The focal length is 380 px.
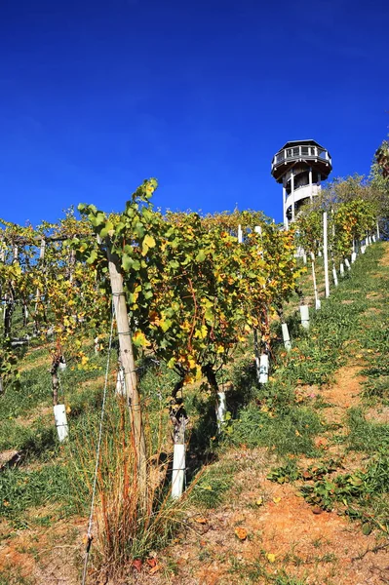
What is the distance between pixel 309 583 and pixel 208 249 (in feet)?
13.1

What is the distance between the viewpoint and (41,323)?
9.76 meters

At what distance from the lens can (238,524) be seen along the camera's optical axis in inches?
162

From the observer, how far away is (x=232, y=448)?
5.79 meters

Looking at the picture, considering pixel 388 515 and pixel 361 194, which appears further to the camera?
pixel 361 194

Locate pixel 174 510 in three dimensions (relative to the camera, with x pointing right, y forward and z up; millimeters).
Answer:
(-207, 3883, -2198)

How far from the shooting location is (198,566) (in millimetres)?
3543

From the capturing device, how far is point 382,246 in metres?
26.9

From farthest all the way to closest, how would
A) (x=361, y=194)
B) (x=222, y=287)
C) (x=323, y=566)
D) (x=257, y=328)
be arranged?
(x=361, y=194) → (x=257, y=328) → (x=222, y=287) → (x=323, y=566)

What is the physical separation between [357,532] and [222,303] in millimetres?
3371

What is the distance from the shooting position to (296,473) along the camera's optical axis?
4.76 m

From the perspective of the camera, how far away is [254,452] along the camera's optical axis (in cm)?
554

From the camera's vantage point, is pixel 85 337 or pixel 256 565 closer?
pixel 256 565

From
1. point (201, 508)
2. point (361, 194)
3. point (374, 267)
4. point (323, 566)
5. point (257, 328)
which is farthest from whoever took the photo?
point (361, 194)

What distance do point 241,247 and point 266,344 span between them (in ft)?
6.91

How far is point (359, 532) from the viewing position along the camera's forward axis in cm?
372

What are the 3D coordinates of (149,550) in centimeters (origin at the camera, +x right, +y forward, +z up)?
(-43, 367, -246)

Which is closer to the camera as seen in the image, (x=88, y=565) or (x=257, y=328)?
(x=88, y=565)

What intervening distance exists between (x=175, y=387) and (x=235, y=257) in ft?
8.63

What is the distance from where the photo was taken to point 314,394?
23.2 feet

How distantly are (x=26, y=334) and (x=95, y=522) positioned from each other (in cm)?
716

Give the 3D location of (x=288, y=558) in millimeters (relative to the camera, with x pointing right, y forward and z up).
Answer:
(852, 3504, -2419)

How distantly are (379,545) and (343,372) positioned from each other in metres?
4.57
